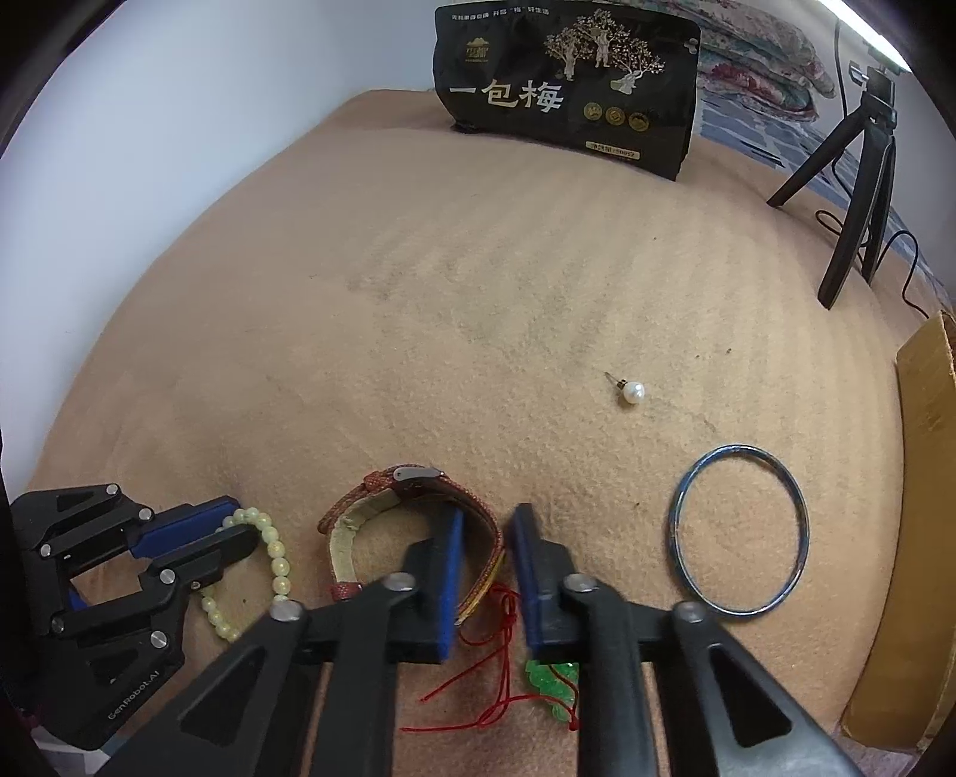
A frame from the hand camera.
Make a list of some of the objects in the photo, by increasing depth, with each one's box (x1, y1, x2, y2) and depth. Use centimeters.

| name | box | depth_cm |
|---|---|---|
| green jade pendant | [525, 660, 578, 723] | 9.8 |
| pearl earring | [604, 372, 646, 404] | 13.8 |

